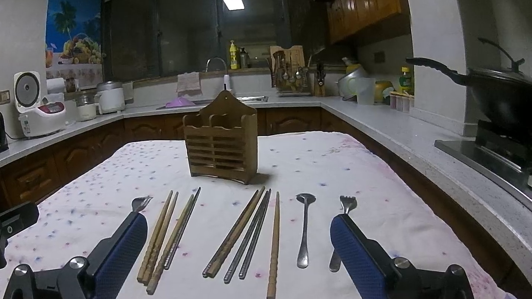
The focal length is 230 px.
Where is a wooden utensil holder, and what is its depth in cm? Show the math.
Location: (220, 142)
Edge pixels: (220, 92), (220, 178)
Size in pixels = 178 − 92 = 86 px
Physical size ≈ 19.0 cm
Depth = focal length × physical size / size in pixels = 230 × 19.0 / 86 = 50.8 cm
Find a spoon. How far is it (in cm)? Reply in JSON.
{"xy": [304, 229], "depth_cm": 30.2}
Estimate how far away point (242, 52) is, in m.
1.909
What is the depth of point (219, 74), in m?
1.957
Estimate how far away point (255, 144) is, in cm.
48.9
